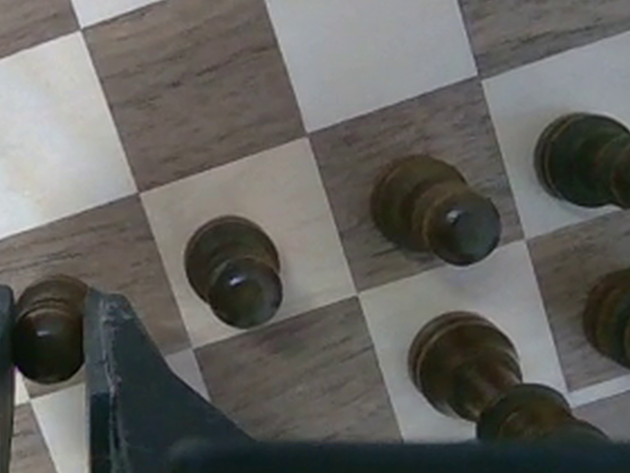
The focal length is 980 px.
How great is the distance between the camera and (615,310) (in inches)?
7.10

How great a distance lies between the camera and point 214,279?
0.148m

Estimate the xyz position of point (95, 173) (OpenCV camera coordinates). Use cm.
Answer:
(-3.8, -1.1, 16.5)

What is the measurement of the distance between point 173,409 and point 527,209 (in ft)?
0.333

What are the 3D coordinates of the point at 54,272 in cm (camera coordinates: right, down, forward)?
(-4.6, 0.6, 16.7)

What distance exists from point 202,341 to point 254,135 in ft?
0.124

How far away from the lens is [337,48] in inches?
6.64

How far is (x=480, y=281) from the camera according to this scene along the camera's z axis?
0.183m

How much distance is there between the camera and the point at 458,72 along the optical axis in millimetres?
174

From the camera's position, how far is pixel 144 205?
0.168 metres

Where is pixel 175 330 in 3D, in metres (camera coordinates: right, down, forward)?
(-0.025, 0.017, 0.173)

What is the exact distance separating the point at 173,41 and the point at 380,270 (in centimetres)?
5.4

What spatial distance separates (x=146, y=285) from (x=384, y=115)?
50 millimetres

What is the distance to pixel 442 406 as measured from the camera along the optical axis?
0.177 m

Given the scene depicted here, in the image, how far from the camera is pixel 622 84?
18.0cm

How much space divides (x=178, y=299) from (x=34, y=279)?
0.026 metres

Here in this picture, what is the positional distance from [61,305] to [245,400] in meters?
0.050

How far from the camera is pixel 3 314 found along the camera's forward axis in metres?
0.131
